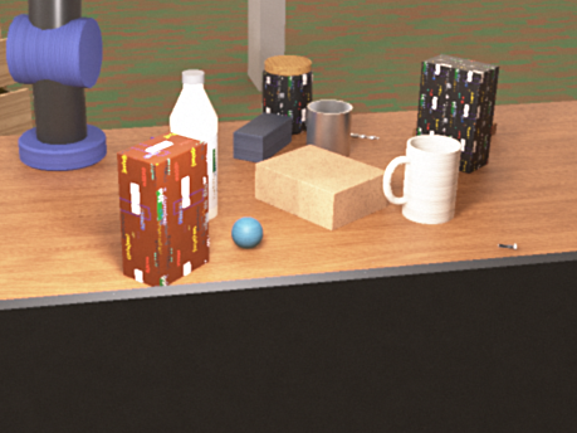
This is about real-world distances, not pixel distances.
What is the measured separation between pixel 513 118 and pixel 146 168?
0.888 meters

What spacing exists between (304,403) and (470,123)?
63.1 cm

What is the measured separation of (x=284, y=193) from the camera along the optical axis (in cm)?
141.3

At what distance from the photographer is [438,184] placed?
4.502 ft

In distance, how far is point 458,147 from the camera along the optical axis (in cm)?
137.4

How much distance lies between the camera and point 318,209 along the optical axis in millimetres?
1374

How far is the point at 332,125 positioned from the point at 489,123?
244mm

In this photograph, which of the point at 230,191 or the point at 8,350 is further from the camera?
the point at 230,191

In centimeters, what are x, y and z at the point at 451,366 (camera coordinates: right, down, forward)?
(17.9, 16.6, 110.2)

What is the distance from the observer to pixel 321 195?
1.362m

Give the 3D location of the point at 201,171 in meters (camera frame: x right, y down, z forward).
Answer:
(-0.107, -0.055, 1.209)

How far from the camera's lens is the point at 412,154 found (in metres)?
1.371

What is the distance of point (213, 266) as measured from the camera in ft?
4.145

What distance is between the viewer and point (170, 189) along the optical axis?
45.93 inches

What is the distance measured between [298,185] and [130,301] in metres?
0.464
